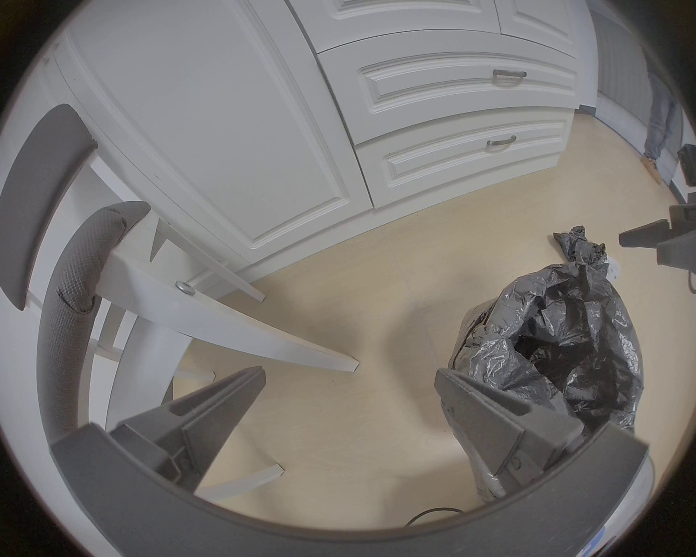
<question>If I'm looking through this camera, how far away is the spot at 223,152 (centimeters)?</question>
<answer>27.5 centimetres.</answer>
<question>distance camera the spot at 359,231
Report lengths in centimeters.</question>
<answer>55.2 centimetres.</answer>
<question>How far is the spot at 431,211 beyond the spot at 340,433 as seen from the camera (centimeters)?</question>
<answer>18.5 centimetres.</answer>
<question>Please give distance of the spot at 354,253 from the spot at 223,152. Report lengths in centimeters.</question>
<answer>40.3 centimetres.</answer>
<question>So is the spot at 314,150 further from the camera than 10 centimetres, would you say? (yes/no)</question>
<answer>Yes.</answer>
